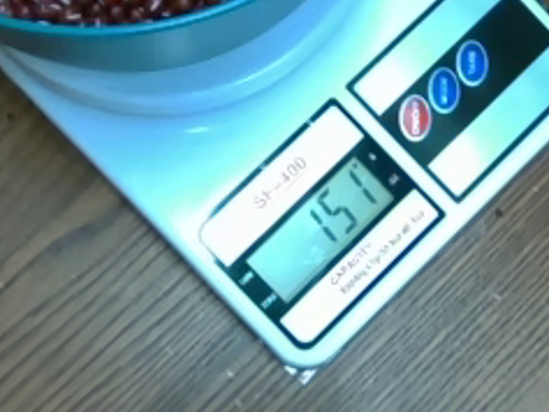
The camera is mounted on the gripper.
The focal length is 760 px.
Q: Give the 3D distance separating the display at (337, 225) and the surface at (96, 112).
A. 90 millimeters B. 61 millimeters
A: A. 90 millimeters
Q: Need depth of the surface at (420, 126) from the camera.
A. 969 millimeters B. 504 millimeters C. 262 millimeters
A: C. 262 millimeters
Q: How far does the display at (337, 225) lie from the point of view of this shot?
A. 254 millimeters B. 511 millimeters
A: A. 254 millimeters
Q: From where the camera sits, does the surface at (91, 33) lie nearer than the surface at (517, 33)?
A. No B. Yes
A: B. Yes
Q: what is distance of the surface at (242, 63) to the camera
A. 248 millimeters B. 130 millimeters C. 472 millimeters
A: A. 248 millimeters
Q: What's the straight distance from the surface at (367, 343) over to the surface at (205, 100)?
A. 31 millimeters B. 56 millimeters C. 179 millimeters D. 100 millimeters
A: D. 100 millimeters
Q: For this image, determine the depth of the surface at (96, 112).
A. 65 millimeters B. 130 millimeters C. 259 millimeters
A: C. 259 millimeters
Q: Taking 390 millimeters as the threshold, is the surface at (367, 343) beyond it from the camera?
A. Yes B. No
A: B. No
